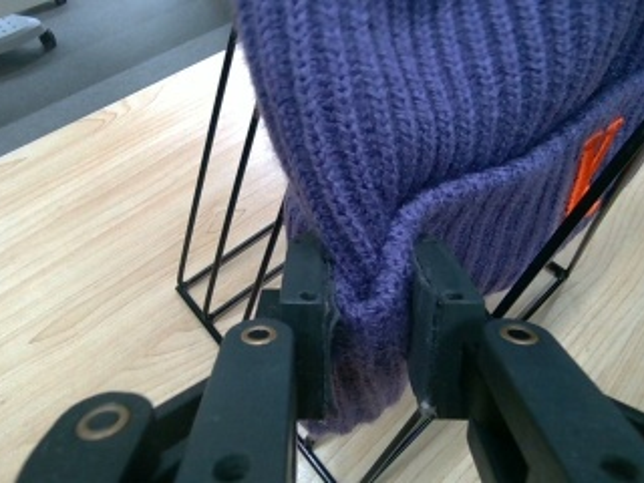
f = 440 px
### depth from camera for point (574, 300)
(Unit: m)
About 0.268 metres.

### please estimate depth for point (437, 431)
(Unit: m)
About 0.226 metres.

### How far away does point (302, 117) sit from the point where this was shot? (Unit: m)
About 0.077 metres.

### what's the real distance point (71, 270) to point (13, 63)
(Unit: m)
About 1.628 metres.

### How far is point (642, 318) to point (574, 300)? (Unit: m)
About 0.038 metres.

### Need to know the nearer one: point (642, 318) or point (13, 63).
Point (642, 318).

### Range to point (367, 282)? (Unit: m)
About 0.088 metres.

